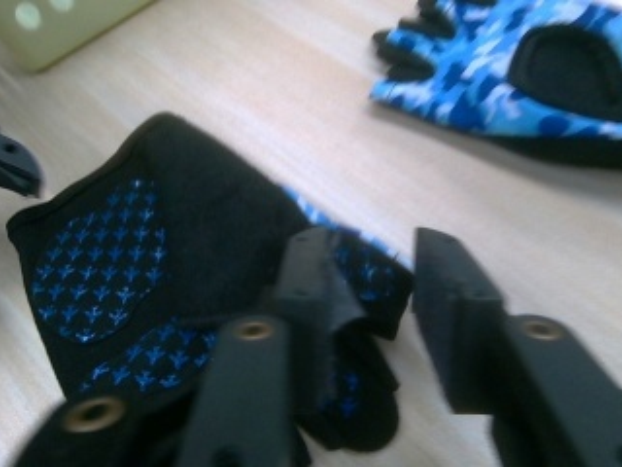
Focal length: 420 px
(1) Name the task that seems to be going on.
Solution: Picking up a glove
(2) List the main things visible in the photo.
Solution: Two gloves, black gripper jaws, a pale green container with holes, a light wooden surface
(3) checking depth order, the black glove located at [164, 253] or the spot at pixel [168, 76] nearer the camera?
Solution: the black glove located at [164, 253]
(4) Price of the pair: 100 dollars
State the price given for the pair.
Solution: 100 dollars
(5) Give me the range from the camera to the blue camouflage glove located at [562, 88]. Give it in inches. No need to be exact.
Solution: 6 inches
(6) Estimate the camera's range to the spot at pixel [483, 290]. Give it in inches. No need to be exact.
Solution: 3 inches
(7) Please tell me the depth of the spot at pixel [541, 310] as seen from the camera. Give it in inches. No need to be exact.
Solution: 5 inches
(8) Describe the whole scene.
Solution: Two black and blue fingerless-style gloves lie on a light wood-grain surface. One shows its black palm side with blue printed patches near a dark gripper, while the other shows a blue camouflage pattern at the upper right. Part of a pale green container with round holes is at the upper left.
